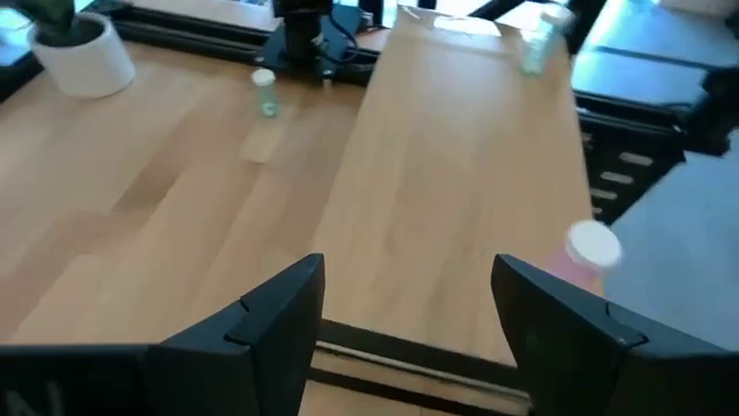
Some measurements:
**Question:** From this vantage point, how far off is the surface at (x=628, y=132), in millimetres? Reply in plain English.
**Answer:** The distance between the camera and the surface at (x=628, y=132) comes out to 544 millimetres.

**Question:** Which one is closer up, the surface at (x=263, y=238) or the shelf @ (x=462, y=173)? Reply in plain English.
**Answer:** Of the surface at (x=263, y=238) and the shelf @ (x=462, y=173), the shallower in depth is the shelf @ (x=462, y=173).

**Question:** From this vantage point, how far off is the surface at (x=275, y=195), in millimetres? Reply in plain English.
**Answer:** The surface at (x=275, y=195) has a depth from the camera of 453 millimetres.

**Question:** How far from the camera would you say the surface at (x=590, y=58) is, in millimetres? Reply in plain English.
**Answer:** From where the picture was taken, the surface at (x=590, y=58) is about 2211 millimetres away.

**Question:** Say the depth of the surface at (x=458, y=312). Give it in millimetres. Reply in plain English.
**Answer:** The distance between the camera and the surface at (x=458, y=312) comes out to 233 millimetres.

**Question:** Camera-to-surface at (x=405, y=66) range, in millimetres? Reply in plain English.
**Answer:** From the lens, the surface at (x=405, y=66) is about 376 millimetres away.

